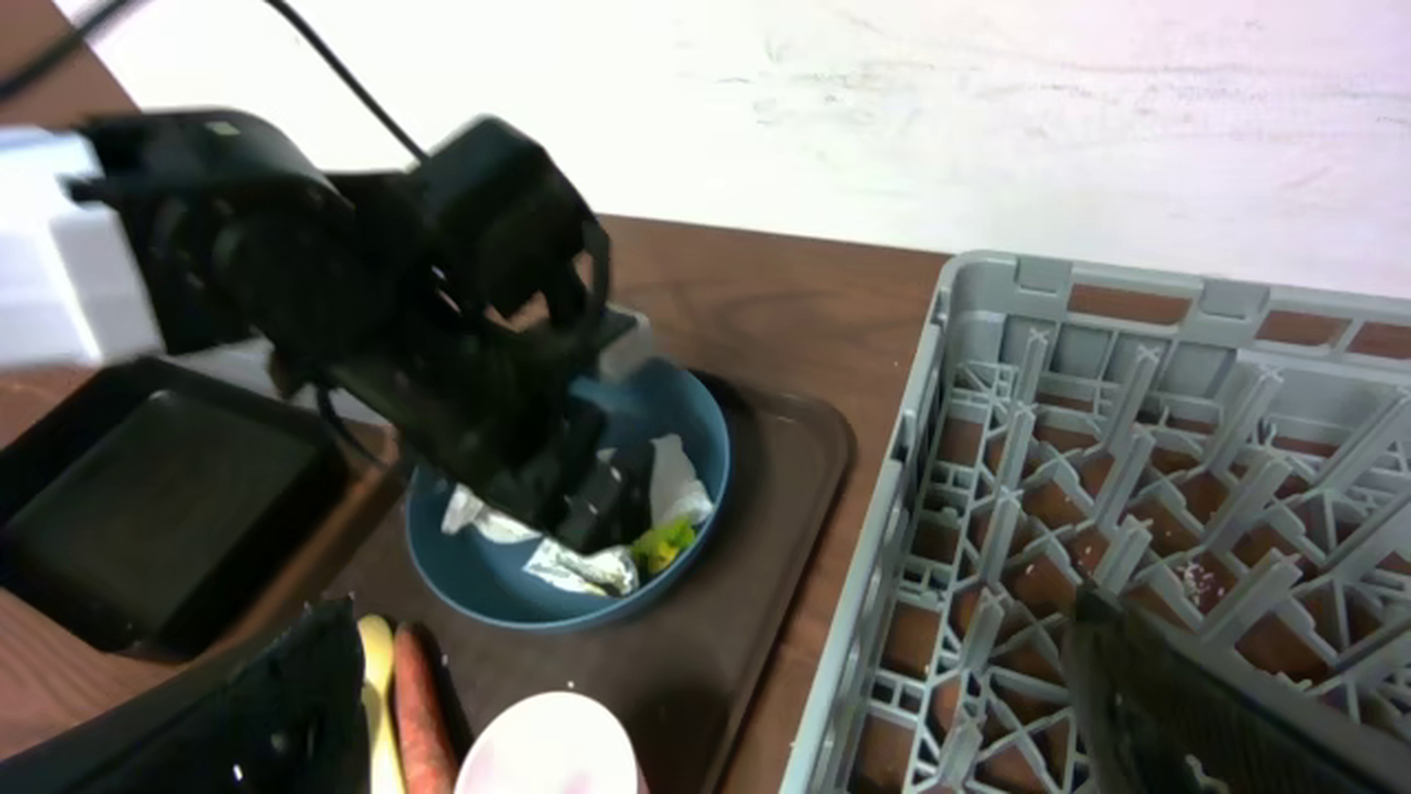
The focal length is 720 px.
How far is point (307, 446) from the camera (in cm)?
55.0
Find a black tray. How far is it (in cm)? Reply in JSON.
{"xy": [173, 477], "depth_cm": 55.6}
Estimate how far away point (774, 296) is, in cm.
57.9
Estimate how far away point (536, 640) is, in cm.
41.8
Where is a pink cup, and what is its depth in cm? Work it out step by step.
Position in the image: (552, 748)
Endpoints: (477, 743), (629, 743)
Span in pixels = 629 - 477 = 152 px
Real span: about 6.6 cm
Depth = focal length * real span / span in pixels = 720 * 6.6 / 152 = 31.3 cm
